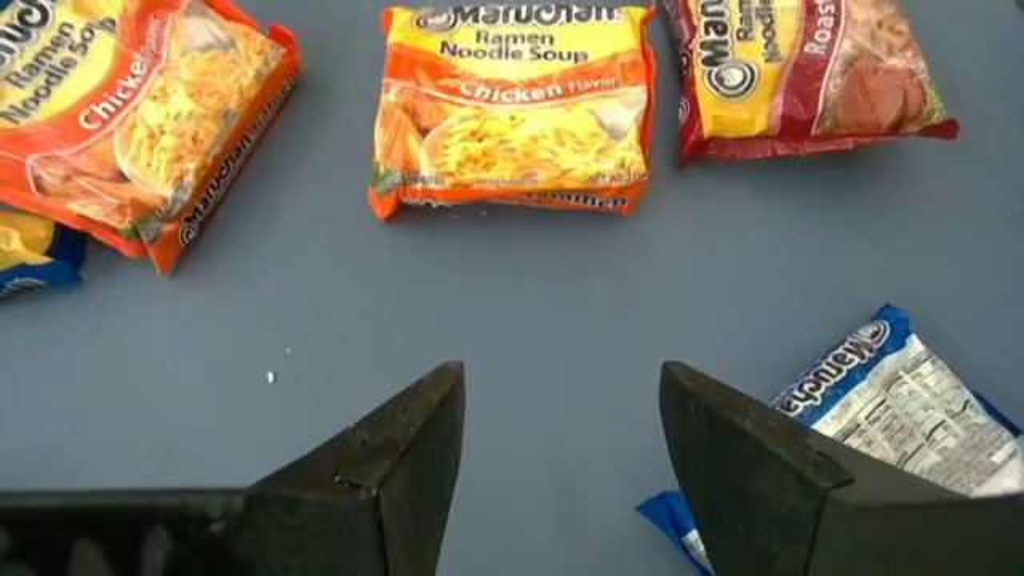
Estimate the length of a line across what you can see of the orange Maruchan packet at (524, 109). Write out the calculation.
Real span ~ 12.1 cm
Opposite edges: (378, 113), (650, 107)
Apparent span = sqrt((650 - 378)**2 + (113 - 107)**2) = 272 px
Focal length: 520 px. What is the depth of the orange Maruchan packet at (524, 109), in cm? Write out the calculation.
Depth = focal length * real span / apparent span = 520 * 12.1 / 272 = 23.1 cm
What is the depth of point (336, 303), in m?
0.232
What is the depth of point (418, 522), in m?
0.074
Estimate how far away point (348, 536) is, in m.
0.050
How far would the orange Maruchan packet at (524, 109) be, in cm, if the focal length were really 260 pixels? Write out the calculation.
Depth = focal length * real span / apparent span = 260 * 12.1 / 272 = 11.6 cm
